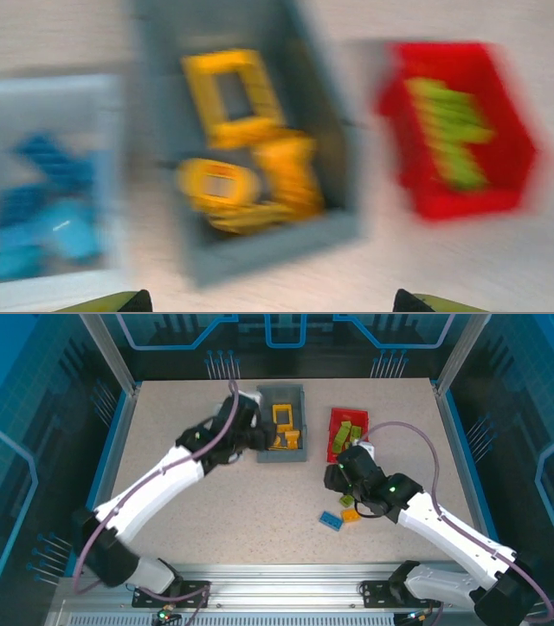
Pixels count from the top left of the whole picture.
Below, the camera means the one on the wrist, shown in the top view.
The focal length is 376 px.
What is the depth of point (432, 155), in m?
0.335
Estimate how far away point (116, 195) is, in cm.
27.9
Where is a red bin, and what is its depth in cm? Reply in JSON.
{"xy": [460, 202], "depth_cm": 35.1}
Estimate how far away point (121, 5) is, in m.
0.450
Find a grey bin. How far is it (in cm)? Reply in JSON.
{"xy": [279, 248], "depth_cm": 30.1}
